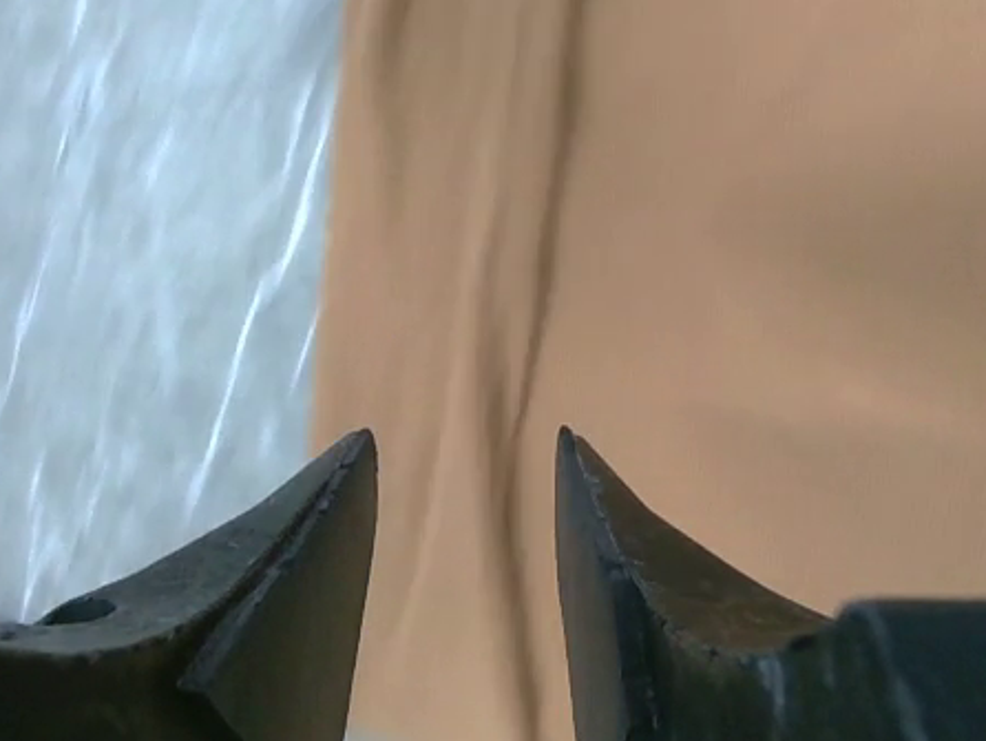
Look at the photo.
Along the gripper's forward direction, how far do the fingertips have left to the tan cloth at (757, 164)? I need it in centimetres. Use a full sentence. Along the tool axis, the tan cloth at (757, 164) sits beyond the tool tip by 10.2 cm.
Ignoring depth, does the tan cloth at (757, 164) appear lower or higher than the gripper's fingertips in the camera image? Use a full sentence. In the camera image, the tan cloth at (757, 164) appears higher than the gripper's fingertips.
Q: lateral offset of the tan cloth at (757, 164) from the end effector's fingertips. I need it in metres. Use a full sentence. Compared with the fingertips, the tan cloth at (757, 164) sits off to the side by 0.074 m right.
